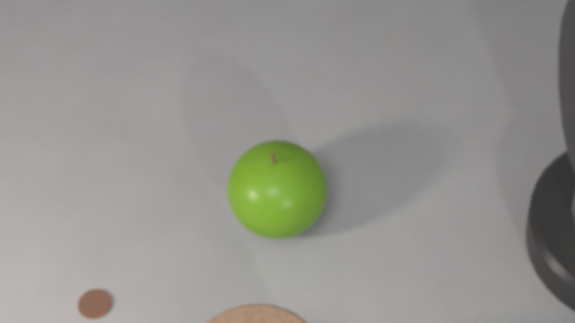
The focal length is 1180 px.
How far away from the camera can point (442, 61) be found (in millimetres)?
898

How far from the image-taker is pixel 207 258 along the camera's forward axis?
81.2 cm

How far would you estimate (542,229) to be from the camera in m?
0.765

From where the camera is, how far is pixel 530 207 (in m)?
0.779

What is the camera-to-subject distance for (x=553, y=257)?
2.468 ft

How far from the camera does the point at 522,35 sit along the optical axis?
908 mm

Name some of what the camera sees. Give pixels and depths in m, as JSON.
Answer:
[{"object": "coin", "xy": [94, 304], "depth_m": 0.795}]

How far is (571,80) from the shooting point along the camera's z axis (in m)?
0.666

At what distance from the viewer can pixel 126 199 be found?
2.771ft
